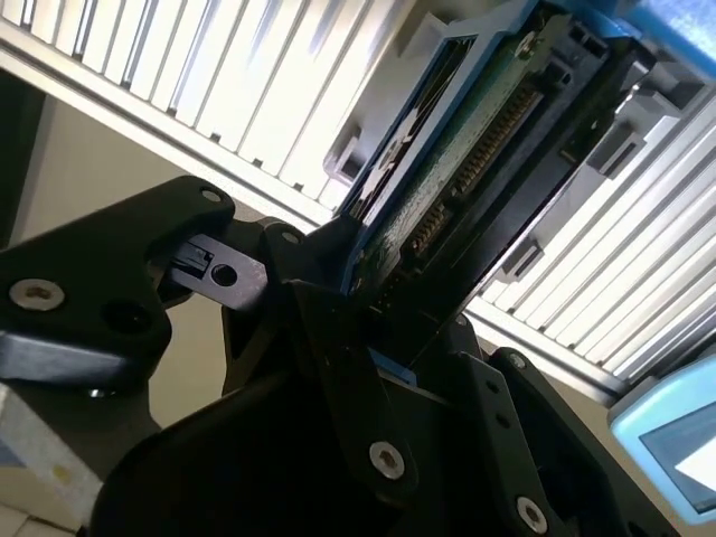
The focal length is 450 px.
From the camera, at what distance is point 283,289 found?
0.097m

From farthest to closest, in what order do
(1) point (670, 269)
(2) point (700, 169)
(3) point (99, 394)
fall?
(1) point (670, 269)
(2) point (700, 169)
(3) point (99, 394)

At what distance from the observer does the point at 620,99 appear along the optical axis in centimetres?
9.3

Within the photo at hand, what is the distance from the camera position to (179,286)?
0.329ft

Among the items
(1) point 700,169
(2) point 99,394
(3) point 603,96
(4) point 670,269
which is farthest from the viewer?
(4) point 670,269

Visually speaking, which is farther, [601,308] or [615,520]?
[601,308]

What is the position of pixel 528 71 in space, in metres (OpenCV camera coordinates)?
(0.038, -0.042, 0.096)

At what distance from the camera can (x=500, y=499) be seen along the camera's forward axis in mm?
71

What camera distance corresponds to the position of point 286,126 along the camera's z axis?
1.201ft

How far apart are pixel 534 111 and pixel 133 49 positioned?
0.356 meters

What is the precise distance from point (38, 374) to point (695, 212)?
468 mm

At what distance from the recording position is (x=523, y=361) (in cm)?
12.0

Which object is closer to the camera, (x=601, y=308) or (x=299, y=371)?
(x=299, y=371)

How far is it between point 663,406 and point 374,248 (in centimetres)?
44.2

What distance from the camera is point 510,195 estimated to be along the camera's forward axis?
0.337 ft

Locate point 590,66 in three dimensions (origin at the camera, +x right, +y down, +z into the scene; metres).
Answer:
(0.049, -0.042, 0.093)

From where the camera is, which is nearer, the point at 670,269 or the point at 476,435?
the point at 476,435

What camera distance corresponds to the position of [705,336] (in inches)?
17.19

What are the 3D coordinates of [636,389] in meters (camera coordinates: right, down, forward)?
(0.285, 0.126, 0.447)

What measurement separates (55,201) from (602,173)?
4.867 ft

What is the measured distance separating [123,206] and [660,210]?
1.400ft

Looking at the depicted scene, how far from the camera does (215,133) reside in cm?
37.5

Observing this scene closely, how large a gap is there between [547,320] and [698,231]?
150mm
